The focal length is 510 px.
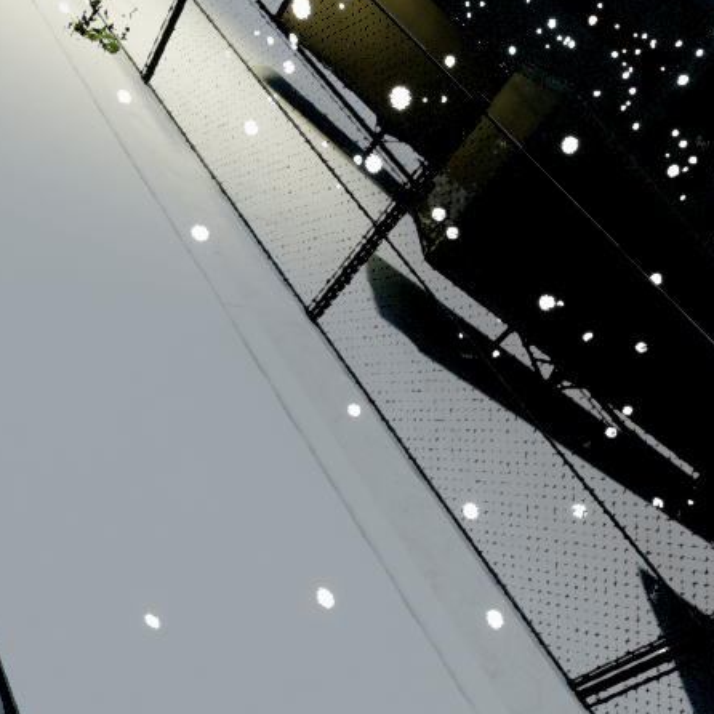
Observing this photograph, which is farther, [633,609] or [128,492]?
[633,609]

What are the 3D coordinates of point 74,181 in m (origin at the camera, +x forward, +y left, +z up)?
(5.19, 2.61, 1.61)

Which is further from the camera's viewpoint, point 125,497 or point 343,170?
point 343,170

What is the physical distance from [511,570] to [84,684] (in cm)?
434

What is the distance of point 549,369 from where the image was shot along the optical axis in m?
13.2

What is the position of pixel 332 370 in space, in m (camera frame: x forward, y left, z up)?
(6.01, 0.26, -0.18)

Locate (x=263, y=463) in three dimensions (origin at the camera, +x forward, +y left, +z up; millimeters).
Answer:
(4086, 727, -862)

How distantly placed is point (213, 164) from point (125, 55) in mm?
2514

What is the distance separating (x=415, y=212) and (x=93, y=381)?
21.6 ft

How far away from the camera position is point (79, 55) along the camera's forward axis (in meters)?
7.18

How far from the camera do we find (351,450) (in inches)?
203

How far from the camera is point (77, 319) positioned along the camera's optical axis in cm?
398

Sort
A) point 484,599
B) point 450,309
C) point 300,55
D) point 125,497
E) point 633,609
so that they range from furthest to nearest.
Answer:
point 300,55 > point 450,309 > point 633,609 > point 484,599 > point 125,497

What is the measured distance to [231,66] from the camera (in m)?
13.0

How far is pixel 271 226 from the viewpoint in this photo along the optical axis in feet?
25.5

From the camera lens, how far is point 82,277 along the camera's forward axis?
4.34 metres

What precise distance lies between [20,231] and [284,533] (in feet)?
10.2

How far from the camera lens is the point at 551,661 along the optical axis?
4750 millimetres

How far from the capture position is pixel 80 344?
3.83 meters

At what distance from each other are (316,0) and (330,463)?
12.3 m

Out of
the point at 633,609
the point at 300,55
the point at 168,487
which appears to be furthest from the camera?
the point at 300,55

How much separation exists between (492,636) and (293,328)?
153 inches

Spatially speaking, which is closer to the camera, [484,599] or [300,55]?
[484,599]
